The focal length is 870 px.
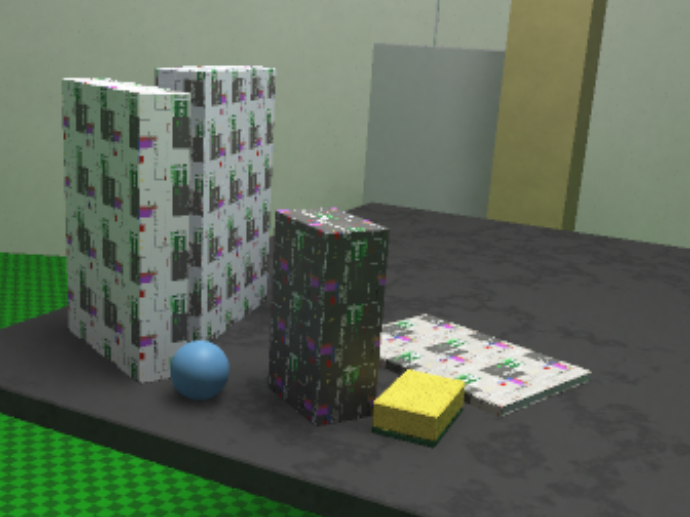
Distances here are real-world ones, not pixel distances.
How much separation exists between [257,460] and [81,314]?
0.34 meters

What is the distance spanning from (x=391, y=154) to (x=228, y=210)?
1.78 metres

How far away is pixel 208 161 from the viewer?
919mm

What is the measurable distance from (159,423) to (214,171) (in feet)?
0.97

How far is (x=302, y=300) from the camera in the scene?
79.0cm

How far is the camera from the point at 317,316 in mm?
769

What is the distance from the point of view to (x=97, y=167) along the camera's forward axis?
87.6 cm

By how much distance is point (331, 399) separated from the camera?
788mm

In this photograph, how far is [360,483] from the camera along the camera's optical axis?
0.69m

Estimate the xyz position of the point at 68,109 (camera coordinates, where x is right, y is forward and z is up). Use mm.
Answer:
(-292, 918, 157)

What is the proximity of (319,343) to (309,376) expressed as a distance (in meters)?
0.04

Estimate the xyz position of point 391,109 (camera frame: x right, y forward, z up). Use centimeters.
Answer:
(14.1, 270.4, 45.8)

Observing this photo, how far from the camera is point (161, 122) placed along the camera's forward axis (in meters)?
0.81

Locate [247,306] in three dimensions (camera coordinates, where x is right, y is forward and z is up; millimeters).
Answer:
(-123, 1088, -61)

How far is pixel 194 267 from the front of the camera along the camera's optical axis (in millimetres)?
937

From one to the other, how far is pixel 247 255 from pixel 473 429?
0.39m

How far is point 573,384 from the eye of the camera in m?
0.93

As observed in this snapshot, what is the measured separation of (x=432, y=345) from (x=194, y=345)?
301 mm
